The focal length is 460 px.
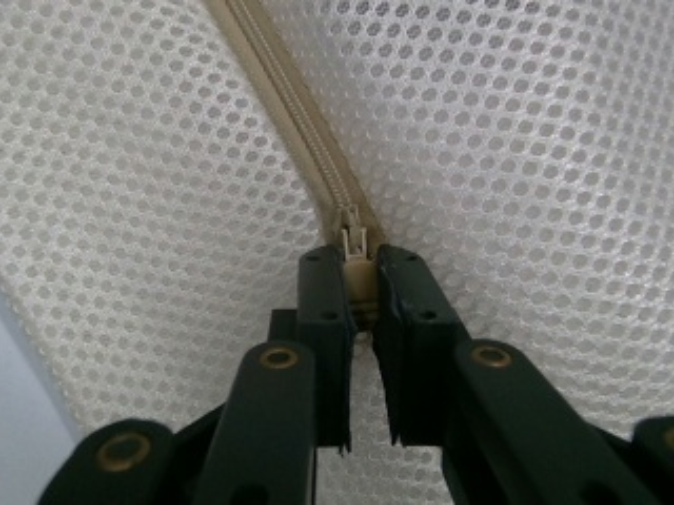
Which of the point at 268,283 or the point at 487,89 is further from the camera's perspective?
the point at 268,283

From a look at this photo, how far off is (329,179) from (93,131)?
0.223ft

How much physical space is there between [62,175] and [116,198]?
0.62 inches

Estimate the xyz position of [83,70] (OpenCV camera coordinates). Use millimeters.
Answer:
(-70, -50, 122)

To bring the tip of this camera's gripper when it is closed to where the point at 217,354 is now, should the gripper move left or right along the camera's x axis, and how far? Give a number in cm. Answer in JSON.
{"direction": "left", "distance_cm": 4.0}

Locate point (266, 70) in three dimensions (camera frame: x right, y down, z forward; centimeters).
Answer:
(-2.0, -5.2, 13.0)

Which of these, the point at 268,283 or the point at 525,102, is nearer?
the point at 525,102

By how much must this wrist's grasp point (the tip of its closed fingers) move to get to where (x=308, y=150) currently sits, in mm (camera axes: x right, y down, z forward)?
(-13, -36, 20)

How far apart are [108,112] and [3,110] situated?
27mm

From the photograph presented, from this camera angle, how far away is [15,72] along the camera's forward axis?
0.388 ft

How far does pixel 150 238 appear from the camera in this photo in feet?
0.427

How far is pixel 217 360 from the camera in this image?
0.137 meters

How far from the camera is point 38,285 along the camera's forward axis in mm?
124

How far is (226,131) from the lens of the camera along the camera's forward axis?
12.8cm

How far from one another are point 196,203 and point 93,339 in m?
0.050

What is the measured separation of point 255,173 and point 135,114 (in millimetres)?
37

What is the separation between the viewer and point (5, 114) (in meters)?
0.119

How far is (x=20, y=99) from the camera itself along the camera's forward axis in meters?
0.120

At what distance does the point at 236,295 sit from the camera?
0.449 ft

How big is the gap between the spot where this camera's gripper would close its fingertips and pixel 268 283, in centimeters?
3.6

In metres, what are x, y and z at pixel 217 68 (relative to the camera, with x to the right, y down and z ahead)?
(-0.033, -0.051, 0.126)

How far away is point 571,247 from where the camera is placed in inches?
4.63

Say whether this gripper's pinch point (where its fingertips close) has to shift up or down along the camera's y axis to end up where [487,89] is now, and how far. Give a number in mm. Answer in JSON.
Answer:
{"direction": "up", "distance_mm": 47}
